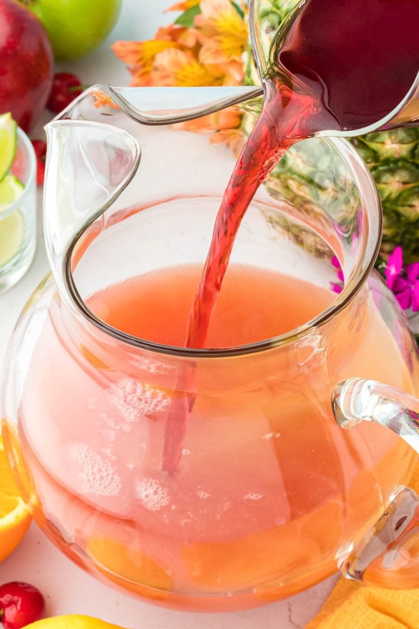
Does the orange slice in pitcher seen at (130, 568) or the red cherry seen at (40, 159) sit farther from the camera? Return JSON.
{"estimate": "red cherry"}

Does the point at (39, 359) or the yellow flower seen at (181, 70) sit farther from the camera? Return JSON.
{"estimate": "yellow flower seen at (181, 70)"}

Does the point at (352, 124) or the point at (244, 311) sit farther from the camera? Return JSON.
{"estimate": "point at (244, 311)"}

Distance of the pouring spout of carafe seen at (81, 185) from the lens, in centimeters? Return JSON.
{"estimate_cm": 49.9}

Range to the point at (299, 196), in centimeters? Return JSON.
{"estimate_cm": 55.1}

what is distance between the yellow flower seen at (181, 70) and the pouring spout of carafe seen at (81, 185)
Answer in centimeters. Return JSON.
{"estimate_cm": 23.7}

